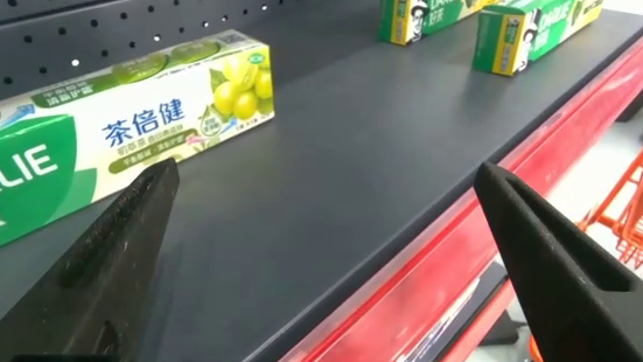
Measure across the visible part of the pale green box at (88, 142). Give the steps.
Real size ≈ 6.2 cm
Endpoints: (66, 81), (108, 195)
Size in pixels = sqrt((108 - 66)^2 + (195 - 81)^2) = 121 px
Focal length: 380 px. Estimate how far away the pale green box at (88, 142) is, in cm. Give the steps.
Distance from the camera = focal length * real size / size in pixels = 380 * 6.2 / 121 = 19.5 cm
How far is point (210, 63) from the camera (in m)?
0.21
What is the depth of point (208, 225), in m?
0.20
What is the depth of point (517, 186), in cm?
11.0
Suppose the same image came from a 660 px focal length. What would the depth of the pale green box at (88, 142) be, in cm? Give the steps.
Distance from the camera = focal length * real size / size in pixels = 660 * 6.2 / 121 = 33.8 cm
